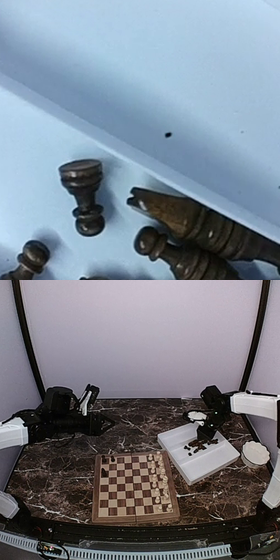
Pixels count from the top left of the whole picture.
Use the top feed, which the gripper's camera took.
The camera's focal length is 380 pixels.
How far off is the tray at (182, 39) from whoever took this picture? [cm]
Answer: Looks like 14.0 cm.
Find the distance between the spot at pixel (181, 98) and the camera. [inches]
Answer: It's roughly 5.6 in from the lens.
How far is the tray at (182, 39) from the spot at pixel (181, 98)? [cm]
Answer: My estimate is 2.3 cm.
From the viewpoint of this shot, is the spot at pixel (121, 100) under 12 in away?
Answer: Yes.
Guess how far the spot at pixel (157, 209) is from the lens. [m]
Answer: That's 0.129 m.
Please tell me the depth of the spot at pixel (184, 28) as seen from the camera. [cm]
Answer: Looks like 14.0 cm.
